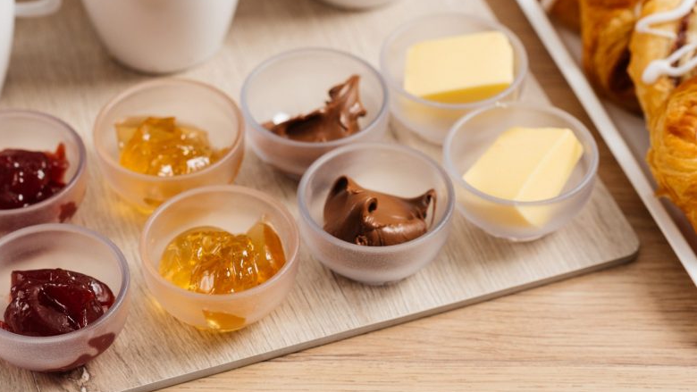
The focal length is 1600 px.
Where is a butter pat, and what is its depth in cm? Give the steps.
Location: (526, 170)
Edge pixels: (488, 194), (575, 137)
Span in the image = √((575 - 488)² + (194 - 137)²) = 104 px
Actual span ≈ 4.3 cm
Depth = focal length × actual span / span in the image = 1600 × 4.3 / 104 = 66.2 cm
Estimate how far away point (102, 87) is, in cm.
74.0
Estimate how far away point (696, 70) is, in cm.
68.3
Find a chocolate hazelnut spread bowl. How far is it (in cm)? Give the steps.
Location: (376, 211)
Edge pixels: (299, 211), (453, 211)
Span in the image = 453 - 299 = 154 px
Actual span ≈ 6.2 cm
Depth = focal length × actual span / span in the image = 1600 × 6.2 / 154 = 64.4 cm
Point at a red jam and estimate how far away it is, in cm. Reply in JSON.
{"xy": [54, 302], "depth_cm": 61.4}
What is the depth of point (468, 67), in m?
0.711
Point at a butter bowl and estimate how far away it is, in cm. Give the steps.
Location: (508, 209)
Edge pixels: (447, 137), (584, 204)
Span in the image = √((584 - 447)² + (204 - 137)²) = 153 px
Actual span ≈ 6.4 cm
Depth = focal length × actual span / span in the image = 1600 × 6.4 / 153 = 66.9 cm
